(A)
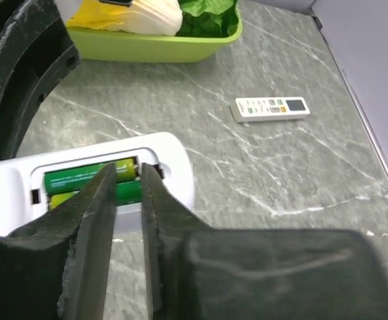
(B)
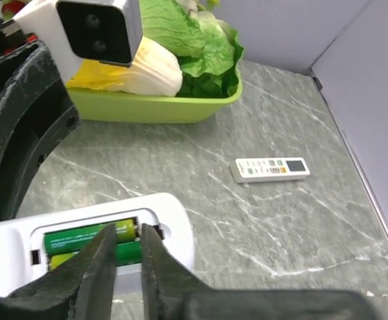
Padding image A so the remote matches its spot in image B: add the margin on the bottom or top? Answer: top
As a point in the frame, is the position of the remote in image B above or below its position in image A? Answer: below
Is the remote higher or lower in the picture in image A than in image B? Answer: higher
